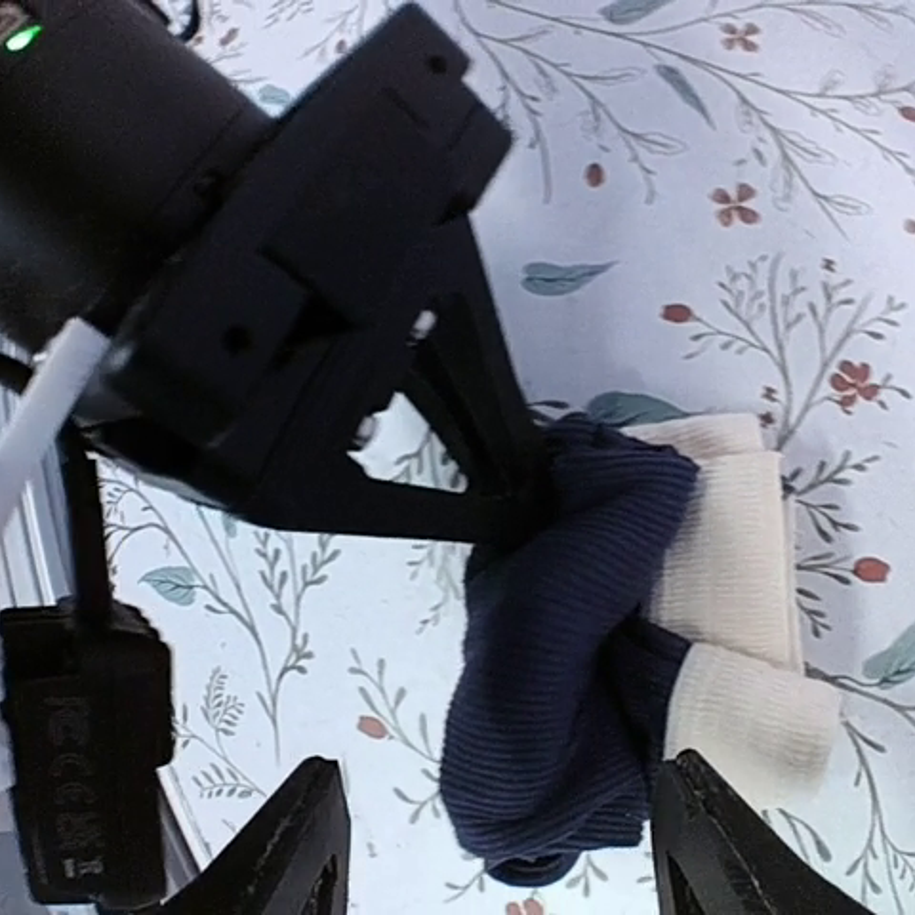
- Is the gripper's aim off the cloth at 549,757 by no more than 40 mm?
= yep
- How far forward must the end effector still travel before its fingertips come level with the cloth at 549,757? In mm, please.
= 21
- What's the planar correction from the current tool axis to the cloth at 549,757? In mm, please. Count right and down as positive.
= 11, 20
